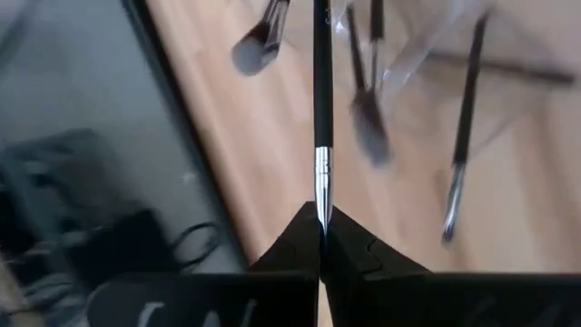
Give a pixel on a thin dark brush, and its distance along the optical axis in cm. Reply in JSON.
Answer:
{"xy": [322, 109], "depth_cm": 9.2}

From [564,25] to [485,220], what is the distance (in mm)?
133

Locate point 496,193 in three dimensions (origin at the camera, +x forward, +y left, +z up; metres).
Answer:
(0.211, -0.147, -0.020)

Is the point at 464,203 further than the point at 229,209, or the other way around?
the point at 229,209

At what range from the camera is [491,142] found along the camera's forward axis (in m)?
0.20

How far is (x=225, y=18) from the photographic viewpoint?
0.28 metres

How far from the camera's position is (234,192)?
35.7 cm

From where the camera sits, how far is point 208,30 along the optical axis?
29.6 centimetres

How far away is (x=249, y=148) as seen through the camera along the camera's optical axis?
0.32 m

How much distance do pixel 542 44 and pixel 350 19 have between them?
12.2cm

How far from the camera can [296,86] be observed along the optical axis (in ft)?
0.87

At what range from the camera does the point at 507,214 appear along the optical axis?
0.693ft

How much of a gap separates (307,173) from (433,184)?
0.375 feet

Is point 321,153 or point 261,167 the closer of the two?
point 321,153

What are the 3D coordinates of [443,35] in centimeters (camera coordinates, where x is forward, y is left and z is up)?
(19.6, -10.1, 8.8)

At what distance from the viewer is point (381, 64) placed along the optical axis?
222 millimetres

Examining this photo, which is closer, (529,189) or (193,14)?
(529,189)

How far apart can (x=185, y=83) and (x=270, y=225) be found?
0.631 ft
